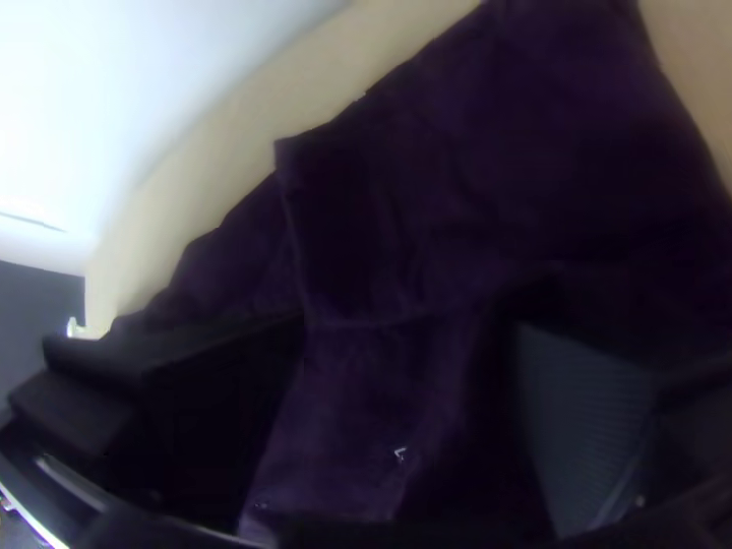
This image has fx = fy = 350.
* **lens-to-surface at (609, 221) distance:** 10.1 centimeters
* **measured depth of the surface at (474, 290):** 12.8 centimeters
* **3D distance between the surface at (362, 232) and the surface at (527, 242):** 6.9 centimeters
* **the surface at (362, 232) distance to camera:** 15.1 centimeters
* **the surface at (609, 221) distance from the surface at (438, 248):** 6.7 centimeters
